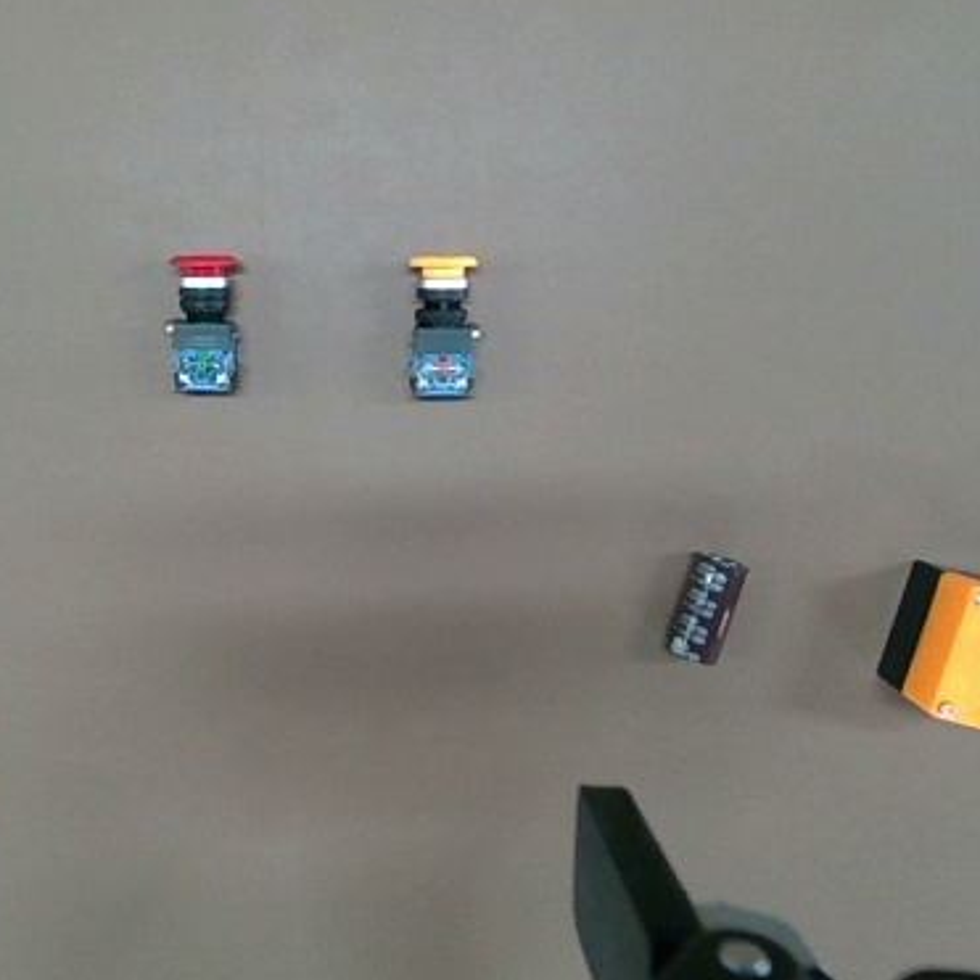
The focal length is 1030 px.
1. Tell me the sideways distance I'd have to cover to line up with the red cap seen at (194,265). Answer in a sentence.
Centering the tool tip on the red cap seen at (194,265) calls for a sideways translation of 7.6 centimetres left.
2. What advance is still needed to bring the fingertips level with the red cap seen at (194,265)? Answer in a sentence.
The along-axis distance from the fingertips to the red cap seen at (194,265) works out to 42.9 centimetres.
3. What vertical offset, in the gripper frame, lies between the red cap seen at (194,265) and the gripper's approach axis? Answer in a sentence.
In gripper coordinates, the vertical delta from the gripper's pointing axis to the red cap seen at (194,265) is 10.9 centimetres up.
